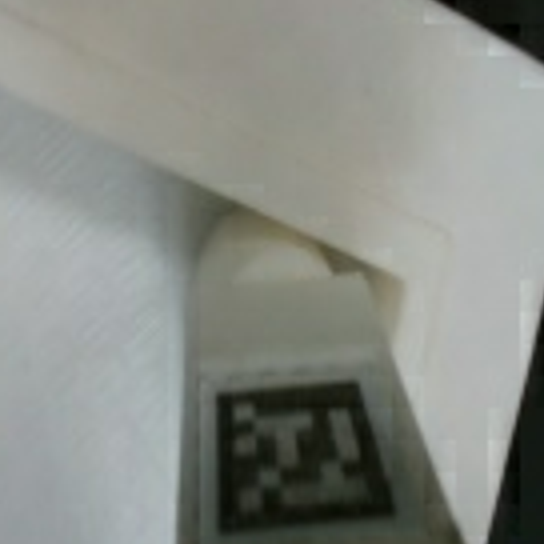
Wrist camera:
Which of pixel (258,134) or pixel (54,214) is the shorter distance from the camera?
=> pixel (258,134)
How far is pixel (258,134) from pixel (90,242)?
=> about 1.8 in
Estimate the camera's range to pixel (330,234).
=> about 4.4 in
